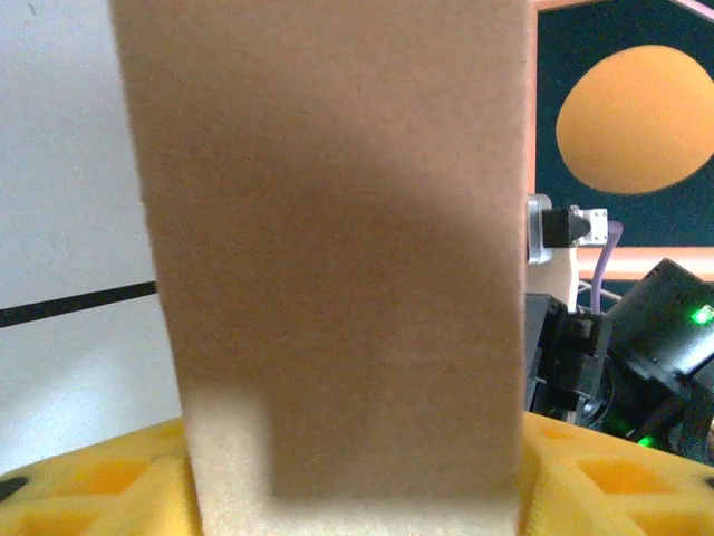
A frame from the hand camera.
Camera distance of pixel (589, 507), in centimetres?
5.8 centimetres

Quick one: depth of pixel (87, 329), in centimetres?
11.2 centimetres

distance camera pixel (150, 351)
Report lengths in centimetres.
13.1 centimetres

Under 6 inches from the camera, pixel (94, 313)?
Yes

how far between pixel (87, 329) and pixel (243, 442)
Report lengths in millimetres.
74 millimetres

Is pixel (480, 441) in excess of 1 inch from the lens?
Yes

